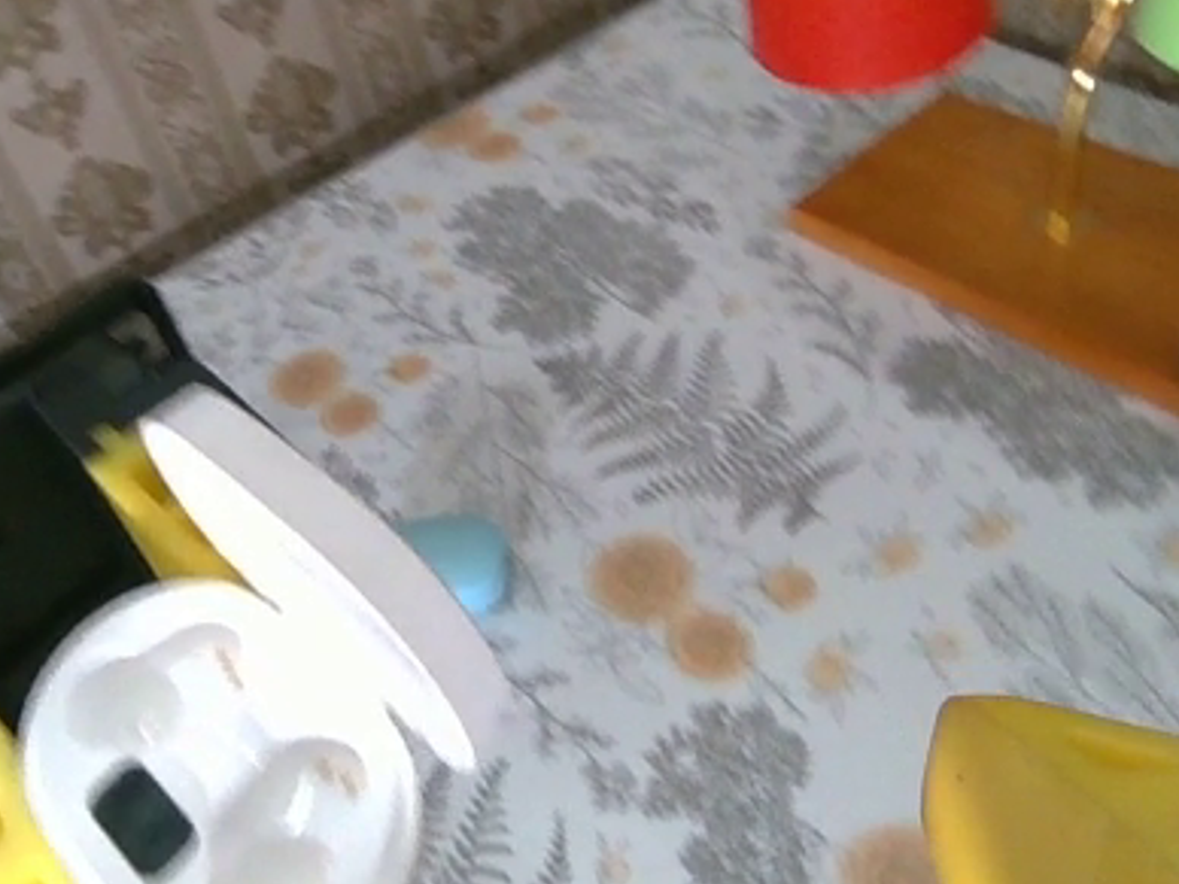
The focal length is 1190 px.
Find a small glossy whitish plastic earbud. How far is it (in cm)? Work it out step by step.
Position in the image: (281, 836)
Edges: (224, 821), (335, 853)
Size in pixels = √((335 − 224)² + (853 − 821)²) = 116 px
Actual size ≈ 1.4 cm
Depth = focal length × actual size ÷ size in pixels = 1190 × 1.4 ÷ 116 = 14.4 cm
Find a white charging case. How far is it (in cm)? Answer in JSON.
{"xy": [220, 782], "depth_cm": 14.6}
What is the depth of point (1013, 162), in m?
0.57
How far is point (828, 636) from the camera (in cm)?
43.6
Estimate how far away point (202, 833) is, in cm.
14.1
